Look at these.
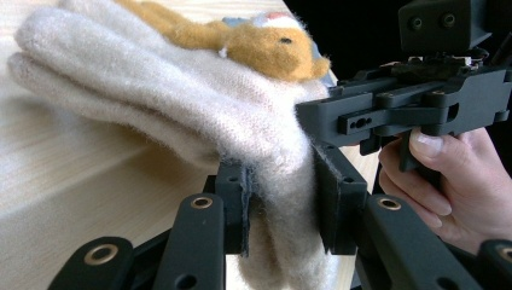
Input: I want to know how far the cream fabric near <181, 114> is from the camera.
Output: 79 millimetres
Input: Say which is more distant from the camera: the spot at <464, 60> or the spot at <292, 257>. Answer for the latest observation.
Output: The spot at <464, 60>
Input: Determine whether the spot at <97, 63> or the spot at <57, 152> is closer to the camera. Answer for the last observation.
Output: The spot at <97, 63>
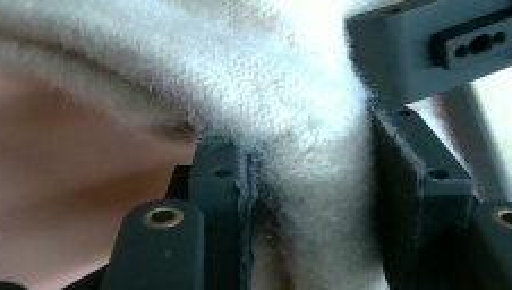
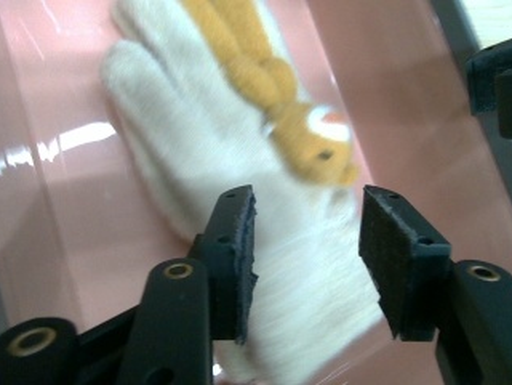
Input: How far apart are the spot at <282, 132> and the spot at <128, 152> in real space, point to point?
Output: 79 millimetres
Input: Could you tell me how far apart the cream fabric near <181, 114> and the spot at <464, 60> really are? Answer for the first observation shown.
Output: 163 millimetres
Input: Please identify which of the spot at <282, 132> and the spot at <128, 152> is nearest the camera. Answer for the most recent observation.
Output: The spot at <282, 132>
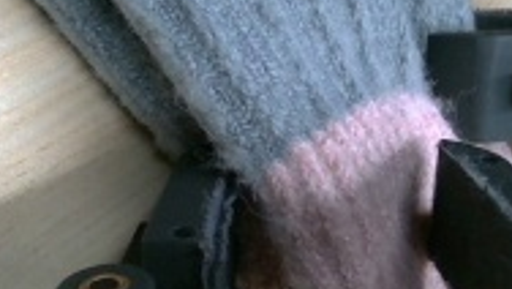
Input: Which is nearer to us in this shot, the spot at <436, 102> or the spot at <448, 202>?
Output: The spot at <448, 202>
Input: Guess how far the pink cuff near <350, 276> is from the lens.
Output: 103 millimetres
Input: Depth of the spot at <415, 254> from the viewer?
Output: 108 millimetres
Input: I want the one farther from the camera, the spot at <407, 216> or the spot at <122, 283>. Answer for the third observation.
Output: The spot at <122, 283>
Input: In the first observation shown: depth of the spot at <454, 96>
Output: 123 millimetres
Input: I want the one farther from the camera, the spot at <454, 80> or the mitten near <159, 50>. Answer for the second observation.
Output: The spot at <454, 80>
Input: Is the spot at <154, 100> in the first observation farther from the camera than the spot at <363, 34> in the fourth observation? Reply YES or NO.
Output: NO
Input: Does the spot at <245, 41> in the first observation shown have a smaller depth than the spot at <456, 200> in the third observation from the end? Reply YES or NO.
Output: NO
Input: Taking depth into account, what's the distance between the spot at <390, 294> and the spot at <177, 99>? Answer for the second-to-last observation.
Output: 112 millimetres
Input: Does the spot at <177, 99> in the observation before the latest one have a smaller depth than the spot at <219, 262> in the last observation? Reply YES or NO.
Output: NO
